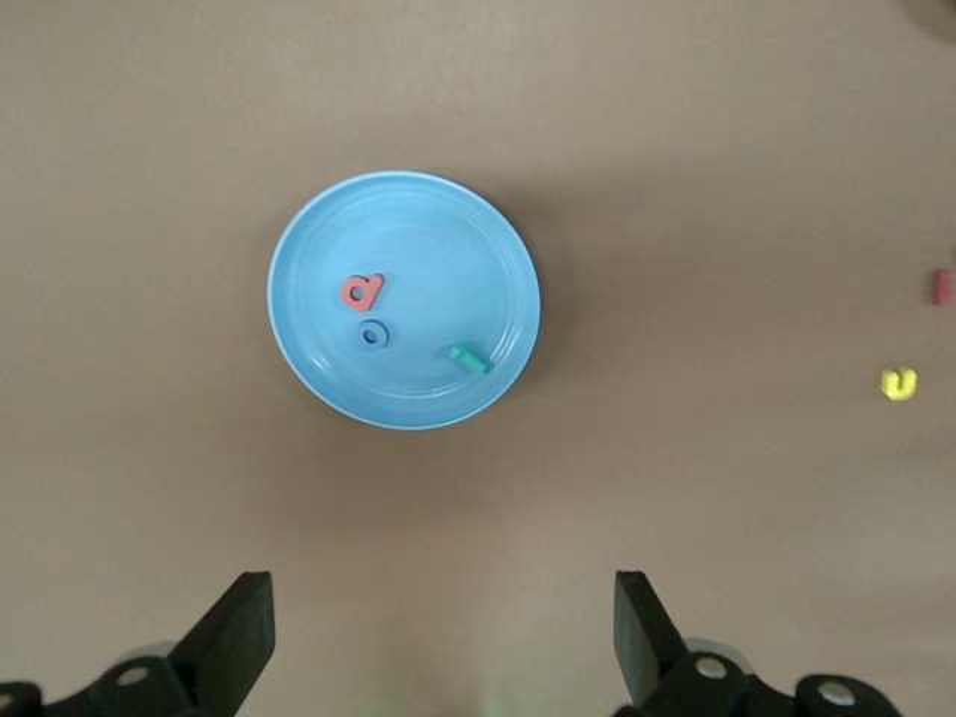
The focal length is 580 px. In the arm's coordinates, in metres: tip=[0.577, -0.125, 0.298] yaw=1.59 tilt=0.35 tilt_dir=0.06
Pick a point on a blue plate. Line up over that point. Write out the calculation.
Blue plate: at (459, 295)
Where the gripper would land: (461, 280)
Offset right in the picture ≈ -0.002 m
Offset up in the picture ≈ -0.012 m
Picture right, in the arm's axes = (cos(yaw), sin(yaw)) = (cos(1.59), sin(1.59)) = (-0.019, 1.000)
Picture up, in the arm's axes = (-sin(yaw), cos(yaw)) = (-1.000, -0.019)
Move = offset right × picture right + offset up × picture up = -0.002 × (-0.019, 1.000) + (-0.012) × (-1.000, -0.019) = (0.012, -0.002) m
Goal = tip + move = (0.577, -0.125) + (0.012, -0.002) = (0.589, -0.127) m
Length of the move = √(0.012² + (-0.002)²) = 0.012 m
Already lined up (within 0.02 m)? 0.012 < 0.02, so yes
